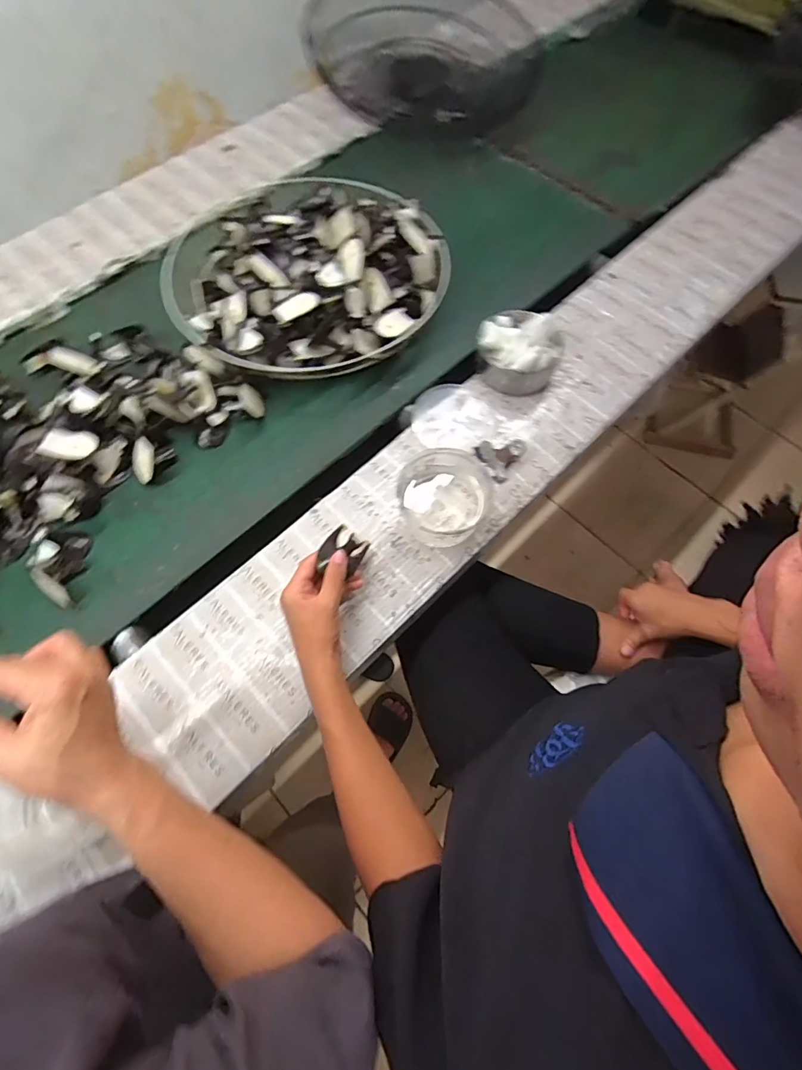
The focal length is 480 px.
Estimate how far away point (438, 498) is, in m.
0.581
